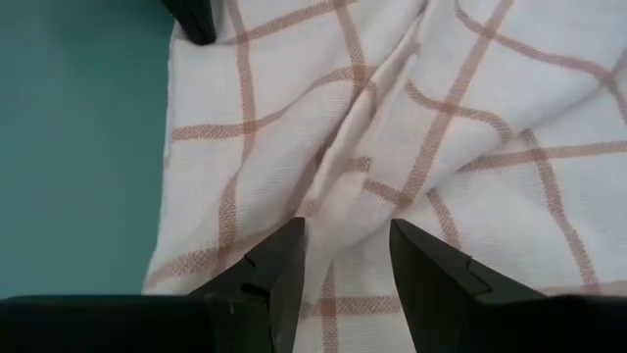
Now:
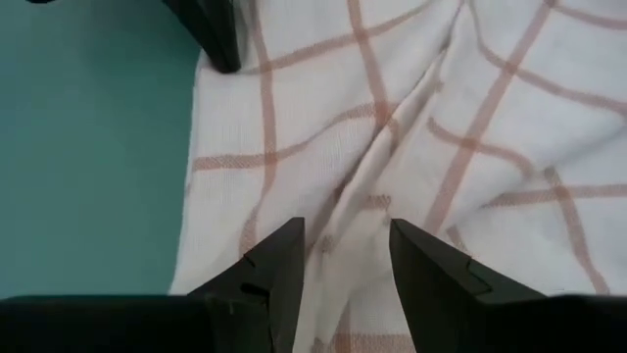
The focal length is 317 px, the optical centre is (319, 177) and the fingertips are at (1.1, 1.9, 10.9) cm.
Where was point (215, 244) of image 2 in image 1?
[195, 213]
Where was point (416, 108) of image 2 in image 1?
[395, 71]
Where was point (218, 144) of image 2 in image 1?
[196, 114]
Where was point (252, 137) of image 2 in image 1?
[230, 107]
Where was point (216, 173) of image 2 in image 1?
[194, 142]
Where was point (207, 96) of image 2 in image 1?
[183, 68]
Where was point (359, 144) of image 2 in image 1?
[338, 108]
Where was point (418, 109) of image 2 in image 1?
[397, 72]
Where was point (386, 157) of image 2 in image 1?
[366, 120]
